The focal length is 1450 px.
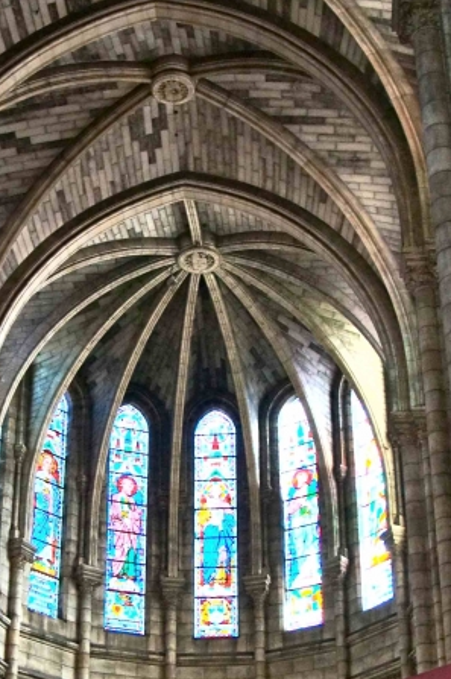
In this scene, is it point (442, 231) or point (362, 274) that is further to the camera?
point (362, 274)

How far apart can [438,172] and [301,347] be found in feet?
57.8

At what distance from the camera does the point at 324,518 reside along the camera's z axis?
102ft

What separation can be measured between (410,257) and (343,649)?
37.5 ft

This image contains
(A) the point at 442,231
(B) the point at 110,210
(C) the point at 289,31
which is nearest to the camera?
(A) the point at 442,231

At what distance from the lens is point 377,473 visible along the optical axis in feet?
100

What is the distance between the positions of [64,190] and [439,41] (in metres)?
12.9

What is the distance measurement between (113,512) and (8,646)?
511 cm

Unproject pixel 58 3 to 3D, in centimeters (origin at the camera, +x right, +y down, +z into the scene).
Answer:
(-269, -535, 2379)

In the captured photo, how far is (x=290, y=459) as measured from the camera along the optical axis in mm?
32654

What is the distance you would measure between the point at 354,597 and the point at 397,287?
7.61 m

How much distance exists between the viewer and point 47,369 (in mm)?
32046

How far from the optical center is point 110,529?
3222cm

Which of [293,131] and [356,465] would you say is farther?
[356,465]

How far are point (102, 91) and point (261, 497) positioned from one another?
404 inches

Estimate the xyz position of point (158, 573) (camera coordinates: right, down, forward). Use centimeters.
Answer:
(-150, 524, 3210)

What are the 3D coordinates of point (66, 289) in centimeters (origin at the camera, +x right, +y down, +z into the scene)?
(-336, -104, 3061)

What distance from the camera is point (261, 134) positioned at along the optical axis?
2664cm

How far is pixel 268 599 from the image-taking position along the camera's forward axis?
31.2 meters

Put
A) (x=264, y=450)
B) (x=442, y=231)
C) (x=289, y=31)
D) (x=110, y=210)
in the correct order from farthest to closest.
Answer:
(x=264, y=450) → (x=110, y=210) → (x=289, y=31) → (x=442, y=231)

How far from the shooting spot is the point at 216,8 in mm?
23950

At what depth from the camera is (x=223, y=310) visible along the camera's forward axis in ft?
104
